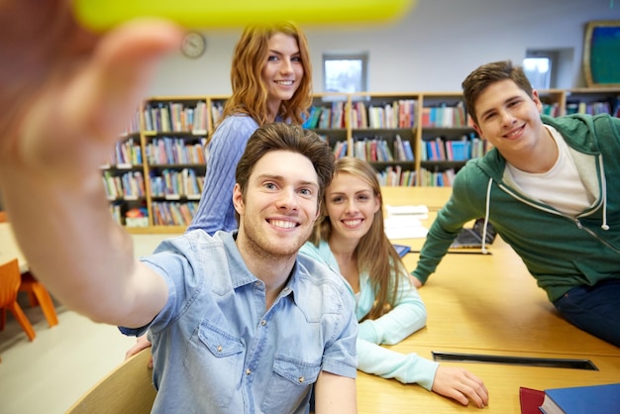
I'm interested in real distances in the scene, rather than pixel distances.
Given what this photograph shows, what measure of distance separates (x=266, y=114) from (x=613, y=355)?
4.11 feet

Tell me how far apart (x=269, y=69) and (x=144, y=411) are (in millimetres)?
1009

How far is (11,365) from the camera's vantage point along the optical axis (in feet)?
7.45

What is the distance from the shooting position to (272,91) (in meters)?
1.30

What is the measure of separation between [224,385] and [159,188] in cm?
436

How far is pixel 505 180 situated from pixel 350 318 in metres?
0.80

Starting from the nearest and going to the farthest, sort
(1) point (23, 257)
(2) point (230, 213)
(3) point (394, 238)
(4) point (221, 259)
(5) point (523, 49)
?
(1) point (23, 257) → (4) point (221, 259) → (2) point (230, 213) → (3) point (394, 238) → (5) point (523, 49)

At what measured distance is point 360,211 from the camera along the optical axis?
1.41 meters

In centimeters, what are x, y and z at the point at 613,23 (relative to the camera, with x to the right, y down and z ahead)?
(337, -204, 436)

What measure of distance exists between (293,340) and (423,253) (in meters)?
0.88

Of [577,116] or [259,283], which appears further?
[577,116]

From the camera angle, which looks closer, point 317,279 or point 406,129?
point 317,279

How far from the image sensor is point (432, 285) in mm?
1592

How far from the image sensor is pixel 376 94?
439 cm

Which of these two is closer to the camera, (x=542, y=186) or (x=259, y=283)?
(x=259, y=283)

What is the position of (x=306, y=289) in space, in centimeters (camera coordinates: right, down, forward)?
(-1, 20, 97)

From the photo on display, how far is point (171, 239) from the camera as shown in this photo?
836mm

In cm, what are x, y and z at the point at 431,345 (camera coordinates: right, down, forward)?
(36, 41, 117)

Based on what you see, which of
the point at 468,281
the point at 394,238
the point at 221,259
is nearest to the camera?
the point at 221,259

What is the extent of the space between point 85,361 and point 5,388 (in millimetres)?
382

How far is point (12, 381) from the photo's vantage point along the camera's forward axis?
214cm

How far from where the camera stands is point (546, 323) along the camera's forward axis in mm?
1289

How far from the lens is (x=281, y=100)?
141 centimetres
